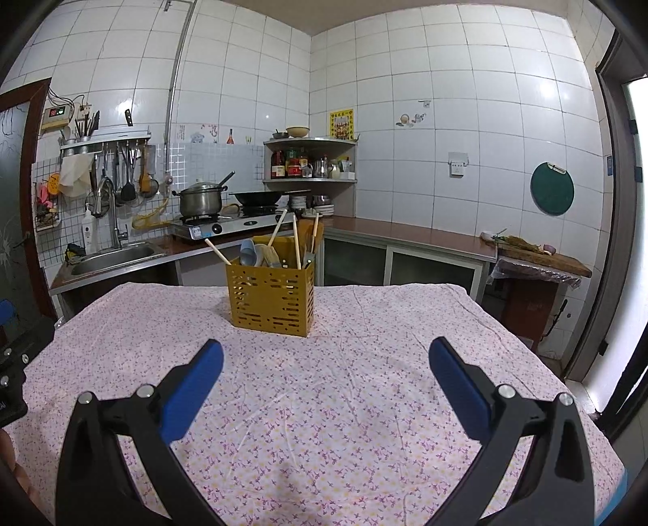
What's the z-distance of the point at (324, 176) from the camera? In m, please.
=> Roughly 1.850 m
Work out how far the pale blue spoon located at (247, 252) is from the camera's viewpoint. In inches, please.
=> Roughly 18.9 in
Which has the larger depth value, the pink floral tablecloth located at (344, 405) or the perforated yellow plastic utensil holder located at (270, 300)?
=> The perforated yellow plastic utensil holder
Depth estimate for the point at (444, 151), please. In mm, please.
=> Roughly 1460 mm
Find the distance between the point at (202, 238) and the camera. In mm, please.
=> Roughly 1070 mm
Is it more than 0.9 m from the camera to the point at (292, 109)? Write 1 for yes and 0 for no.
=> 1
